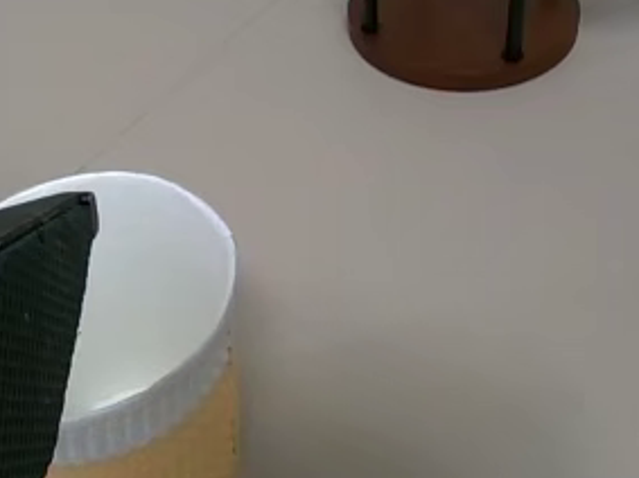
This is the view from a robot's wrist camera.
Question: Tell me: point (536,463) or point (165,228), which is nearer the camera?
A. point (165,228) B. point (536,463)
Answer: A

Question: How far away from the viewer does point (235,422) sit?
A. 238 millimeters B. 127 millimeters C. 68 millimeters
Answer: A

Question: Depth of point (484,427) from the viewer?
A. 267 millimeters B. 180 millimeters
Answer: A

Question: distance from camera to point (445,107)?
A. 362 millimeters B. 558 millimeters C. 860 millimeters D. 235 millimeters
Answer: A

Question: How far back from the lens is point (86,204)?
A. 144 millimeters B. 102 millimeters C. 284 millimeters D. 202 millimeters
Answer: B

Question: Between point (165,228) and point (484,427), how far is it?
A. 115 millimeters B. 206 millimeters C. 64 millimeters
Answer: A

Question: What depth would a depth sensor at the camera report for point (170,98)?
A. 381 millimeters B. 266 millimeters
Answer: A

Question: need distance point (445,107) to point (170,98)
A. 66 millimeters B. 379 millimeters C. 118 millimeters D. 211 millimeters
Answer: C

